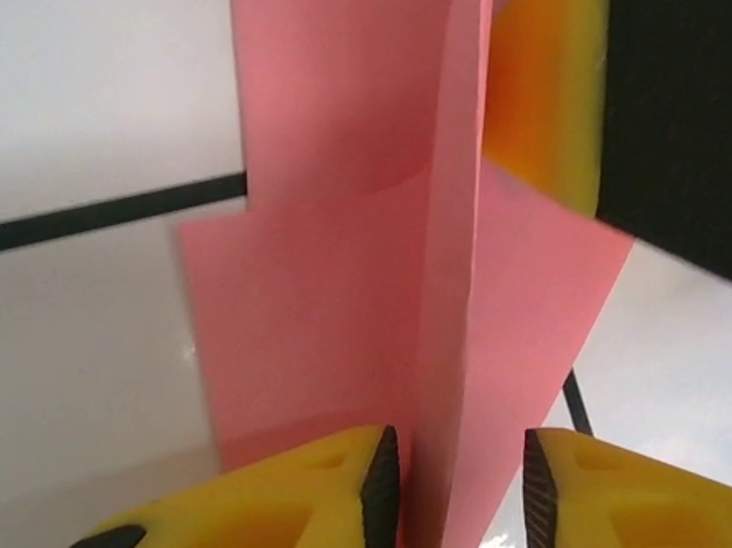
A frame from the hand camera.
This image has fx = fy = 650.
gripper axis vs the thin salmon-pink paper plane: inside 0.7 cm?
No.
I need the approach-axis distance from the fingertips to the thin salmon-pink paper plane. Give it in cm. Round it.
3 cm.
